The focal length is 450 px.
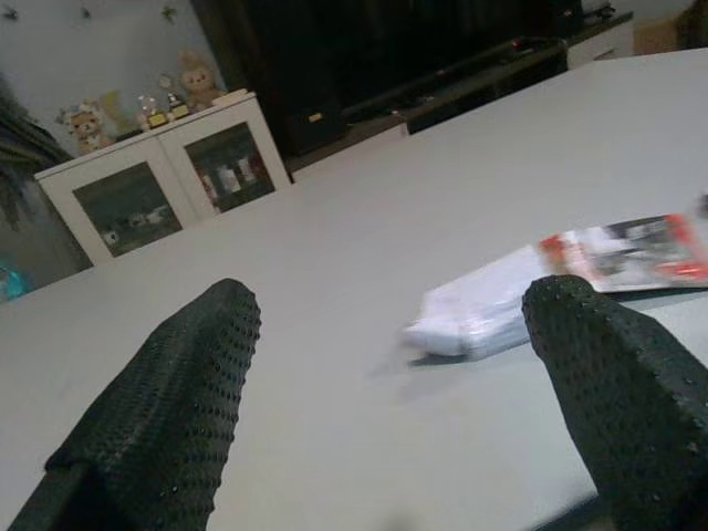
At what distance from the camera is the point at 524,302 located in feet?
0.36

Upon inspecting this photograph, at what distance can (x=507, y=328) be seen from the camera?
0.811 ft

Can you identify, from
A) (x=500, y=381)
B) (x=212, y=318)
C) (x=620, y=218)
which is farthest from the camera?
(x=620, y=218)

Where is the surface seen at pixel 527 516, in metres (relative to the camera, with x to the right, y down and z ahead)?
(0.064, 0.094, 0.169)

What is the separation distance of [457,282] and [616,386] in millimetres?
212

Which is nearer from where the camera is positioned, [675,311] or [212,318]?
[212,318]

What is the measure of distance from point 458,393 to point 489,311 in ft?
0.16

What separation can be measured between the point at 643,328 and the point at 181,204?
143.3 centimetres

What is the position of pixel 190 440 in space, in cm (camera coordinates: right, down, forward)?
(-2.5, 2.6, 6.8)

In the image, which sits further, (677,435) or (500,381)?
(500,381)

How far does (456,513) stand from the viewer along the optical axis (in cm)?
17.9

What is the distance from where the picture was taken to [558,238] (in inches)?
11.93

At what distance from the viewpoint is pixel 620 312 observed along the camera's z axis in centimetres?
7.8

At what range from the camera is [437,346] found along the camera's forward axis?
253 mm

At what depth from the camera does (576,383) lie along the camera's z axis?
0.08 meters

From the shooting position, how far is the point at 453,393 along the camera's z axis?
0.774 ft

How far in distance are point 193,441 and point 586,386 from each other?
0.07m

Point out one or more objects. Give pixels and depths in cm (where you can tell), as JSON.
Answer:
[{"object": "white wrapper", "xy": [471, 314], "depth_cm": 25.7}, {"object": "white glass-door cabinet", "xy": [166, 177]}]
